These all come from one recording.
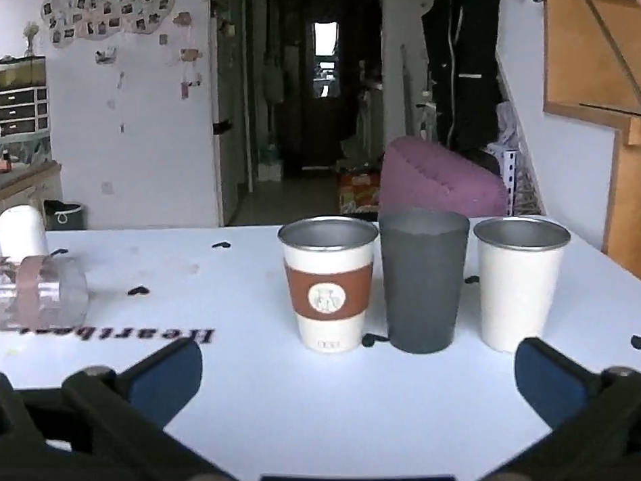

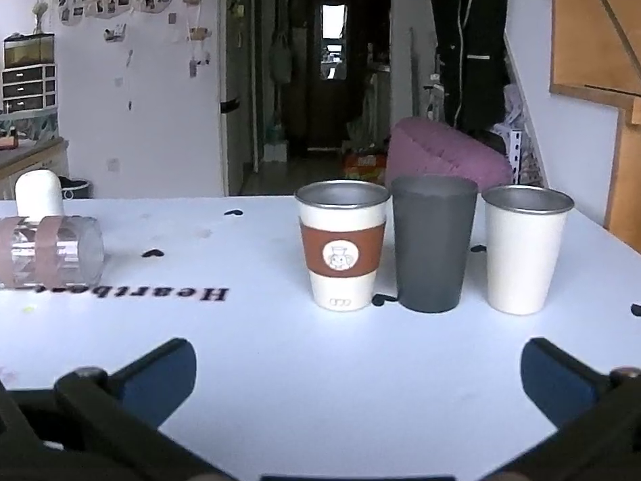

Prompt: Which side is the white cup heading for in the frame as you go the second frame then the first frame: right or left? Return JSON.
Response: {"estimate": "left"}

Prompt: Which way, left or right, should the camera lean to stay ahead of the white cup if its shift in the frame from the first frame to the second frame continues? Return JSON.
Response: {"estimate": "right"}

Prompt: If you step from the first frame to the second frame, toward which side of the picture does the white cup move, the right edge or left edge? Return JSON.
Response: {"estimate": "right edge"}

